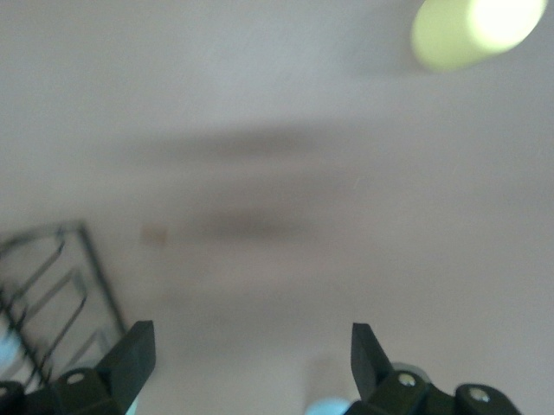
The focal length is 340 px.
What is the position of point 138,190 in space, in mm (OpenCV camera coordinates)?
(-154, -20, 365)

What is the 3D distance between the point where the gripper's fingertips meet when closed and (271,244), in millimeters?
228

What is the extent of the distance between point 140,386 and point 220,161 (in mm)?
257

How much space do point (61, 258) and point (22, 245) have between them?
0.04 metres

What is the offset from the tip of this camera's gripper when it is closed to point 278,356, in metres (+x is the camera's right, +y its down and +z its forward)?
(0.010, 0.136, 0.278)

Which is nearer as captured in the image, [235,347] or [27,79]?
[27,79]

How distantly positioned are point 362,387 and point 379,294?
11.88 inches

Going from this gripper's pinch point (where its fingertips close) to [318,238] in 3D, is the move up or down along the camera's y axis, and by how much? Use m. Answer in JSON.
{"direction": "up", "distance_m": 0.026}

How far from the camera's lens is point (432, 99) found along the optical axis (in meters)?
0.34

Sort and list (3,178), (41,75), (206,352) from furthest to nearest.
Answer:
1. (206,352)
2. (3,178)
3. (41,75)

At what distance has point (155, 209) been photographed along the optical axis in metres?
0.37

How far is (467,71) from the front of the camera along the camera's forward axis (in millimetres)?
338

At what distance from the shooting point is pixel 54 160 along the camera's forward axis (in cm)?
35.2

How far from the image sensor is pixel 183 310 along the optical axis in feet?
1.36

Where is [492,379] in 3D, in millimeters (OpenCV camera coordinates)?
(298, 239, 465)

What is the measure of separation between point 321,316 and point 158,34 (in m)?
0.36

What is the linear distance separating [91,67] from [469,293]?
50.0 centimetres

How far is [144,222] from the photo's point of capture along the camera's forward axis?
1.237 ft

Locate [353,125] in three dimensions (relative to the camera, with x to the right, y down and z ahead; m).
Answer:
(0.078, -0.087, 0.351)

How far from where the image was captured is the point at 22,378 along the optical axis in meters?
0.44

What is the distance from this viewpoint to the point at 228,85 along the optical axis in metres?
0.34

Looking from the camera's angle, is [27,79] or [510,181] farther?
[510,181]

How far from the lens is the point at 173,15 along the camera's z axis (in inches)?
12.34

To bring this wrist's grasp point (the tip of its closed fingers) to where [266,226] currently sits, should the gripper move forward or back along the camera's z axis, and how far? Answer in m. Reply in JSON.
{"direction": "forward", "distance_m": 0.220}

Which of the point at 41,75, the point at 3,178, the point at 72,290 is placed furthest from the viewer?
the point at 72,290

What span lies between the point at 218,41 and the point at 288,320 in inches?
12.90

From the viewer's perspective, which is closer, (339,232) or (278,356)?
(339,232)
